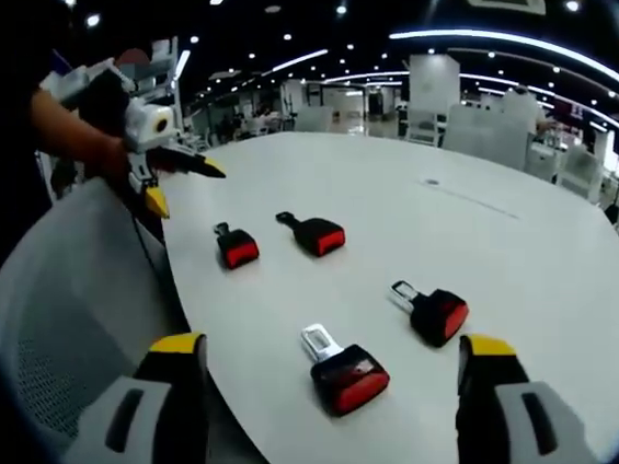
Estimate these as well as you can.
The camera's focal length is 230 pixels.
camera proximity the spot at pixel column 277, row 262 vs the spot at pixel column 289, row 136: spot at pixel column 277, row 262
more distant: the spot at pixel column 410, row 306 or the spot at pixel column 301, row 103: spot at pixel column 301, row 103
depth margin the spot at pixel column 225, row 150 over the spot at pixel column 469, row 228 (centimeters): 100
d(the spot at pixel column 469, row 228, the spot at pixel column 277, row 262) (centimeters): 34
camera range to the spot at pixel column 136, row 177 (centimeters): 26
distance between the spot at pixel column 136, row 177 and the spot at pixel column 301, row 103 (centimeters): 652
